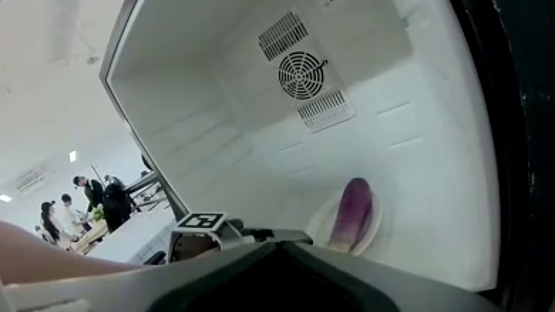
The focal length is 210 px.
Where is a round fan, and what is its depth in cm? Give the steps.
Position in the image: (299, 69)
Edge pixels: (303, 52), (303, 99)
Size in the image = 99 - 52 = 47 px
True size ≈ 8.3 cm
Depth = focal length · true size / size in the image = 210 · 8.3 / 47 = 37.1 cm
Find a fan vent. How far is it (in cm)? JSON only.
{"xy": [286, 32], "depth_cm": 34.5}
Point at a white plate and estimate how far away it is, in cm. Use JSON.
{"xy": [320, 227], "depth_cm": 38.7}
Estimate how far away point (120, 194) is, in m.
2.121
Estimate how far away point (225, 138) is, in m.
0.435
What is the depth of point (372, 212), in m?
0.339
